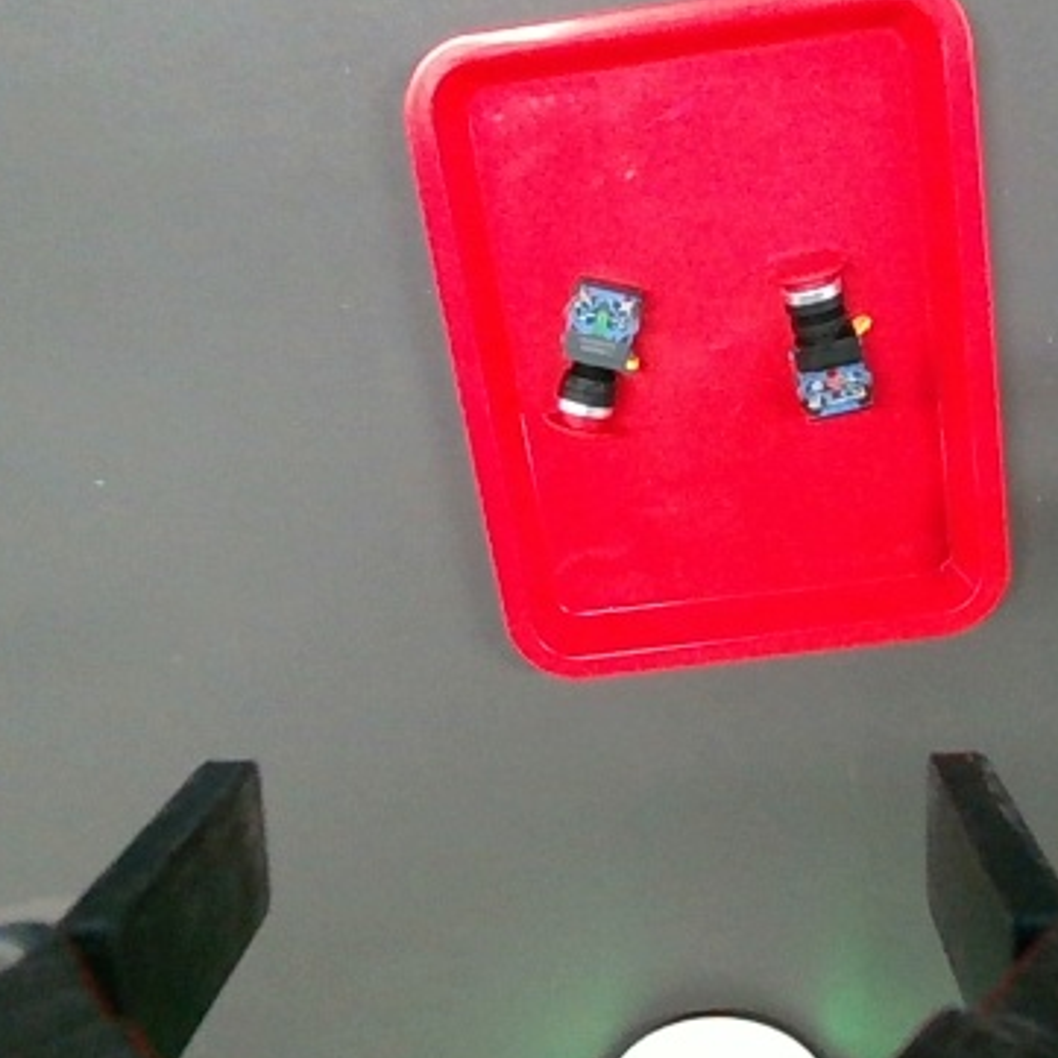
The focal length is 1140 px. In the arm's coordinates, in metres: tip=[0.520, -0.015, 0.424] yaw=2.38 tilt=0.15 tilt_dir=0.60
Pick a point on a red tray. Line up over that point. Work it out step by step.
Red tray: pixel (493, 455)
Where the gripper would land: (677, 324)
Offset right in the image ≈ -0.094 m
Offset up in the image ≈ -0.064 m
Image right, in the arm's axes = (cos(yaw), sin(yaw)) = (cos(2.38), sin(2.38)) = (-0.724, 0.690)
Image up, in the arm's axes = (-sin(yaw), cos(yaw)) = (-0.690, -0.724)
Move = offset right · image right + offset up · image up = -0.094 · (-0.724, 0.690) + (-0.064) · (-0.690, -0.724) = (0.112, -0.019) m
New position = tip + move = (0.520, -0.015) + (0.112, -0.019) = (0.632, -0.034) m
Distance to move = √(0.112² + (-0.019)²) = 0.114 m
Already lined up (within 0.02 m)? 0.114 ≥ 0.02, so no
